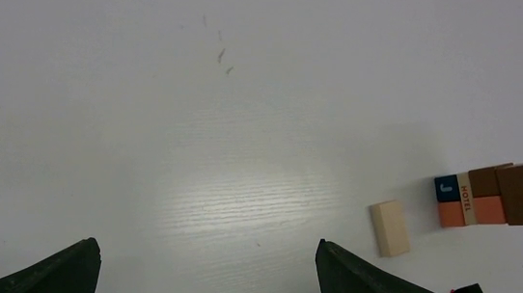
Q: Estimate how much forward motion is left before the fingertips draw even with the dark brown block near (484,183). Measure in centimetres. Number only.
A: 18.8
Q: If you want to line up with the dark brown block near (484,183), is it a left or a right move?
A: right
